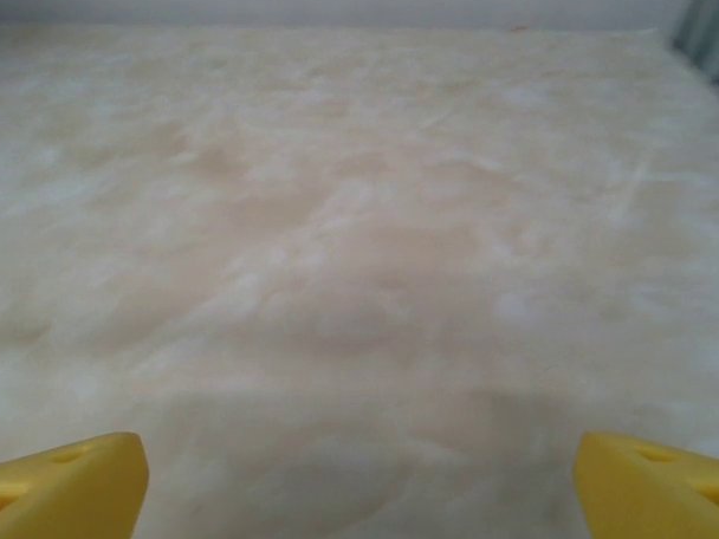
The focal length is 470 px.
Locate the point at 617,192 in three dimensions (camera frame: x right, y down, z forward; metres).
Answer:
(0.140, -0.042, 0.251)

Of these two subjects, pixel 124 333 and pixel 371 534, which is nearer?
pixel 371 534

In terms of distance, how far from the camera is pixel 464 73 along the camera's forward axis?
0.354 meters

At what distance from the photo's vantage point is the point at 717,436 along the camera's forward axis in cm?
15.4

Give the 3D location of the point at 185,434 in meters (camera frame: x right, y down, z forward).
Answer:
(-0.059, 0.056, 0.155)

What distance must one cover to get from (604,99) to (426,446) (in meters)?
0.290

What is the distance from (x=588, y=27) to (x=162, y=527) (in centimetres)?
50.6

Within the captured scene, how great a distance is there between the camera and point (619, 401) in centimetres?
16.4

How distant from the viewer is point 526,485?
0.143 m

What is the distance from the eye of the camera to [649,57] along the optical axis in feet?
1.240

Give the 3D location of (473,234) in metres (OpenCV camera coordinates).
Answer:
(0.055, -0.017, 0.226)

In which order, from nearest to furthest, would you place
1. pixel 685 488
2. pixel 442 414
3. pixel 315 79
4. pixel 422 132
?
1. pixel 685 488
2. pixel 442 414
3. pixel 422 132
4. pixel 315 79

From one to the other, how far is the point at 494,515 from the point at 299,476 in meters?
0.061

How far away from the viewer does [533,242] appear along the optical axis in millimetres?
222

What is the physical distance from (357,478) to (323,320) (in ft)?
0.211

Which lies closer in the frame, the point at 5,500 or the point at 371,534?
the point at 5,500

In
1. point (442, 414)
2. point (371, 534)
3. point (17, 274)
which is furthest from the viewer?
point (17, 274)

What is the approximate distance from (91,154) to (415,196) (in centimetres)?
19.2

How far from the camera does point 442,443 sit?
0.153 m

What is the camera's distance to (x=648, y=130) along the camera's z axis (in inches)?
11.65

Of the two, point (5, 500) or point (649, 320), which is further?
point (649, 320)

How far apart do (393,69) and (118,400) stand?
300mm

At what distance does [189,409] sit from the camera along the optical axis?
0.161 metres
